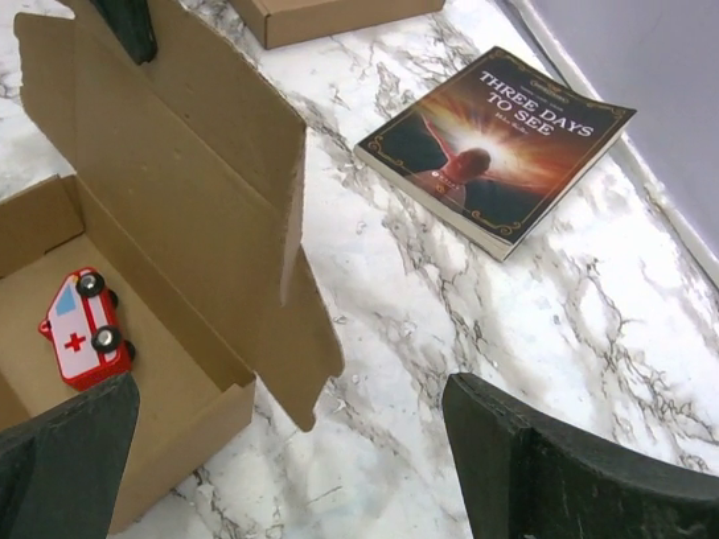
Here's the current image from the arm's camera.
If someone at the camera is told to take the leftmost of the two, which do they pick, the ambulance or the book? the ambulance
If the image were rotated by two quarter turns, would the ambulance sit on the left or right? right
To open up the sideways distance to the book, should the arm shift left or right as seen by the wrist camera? left
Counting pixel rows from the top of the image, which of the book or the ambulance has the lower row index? the book
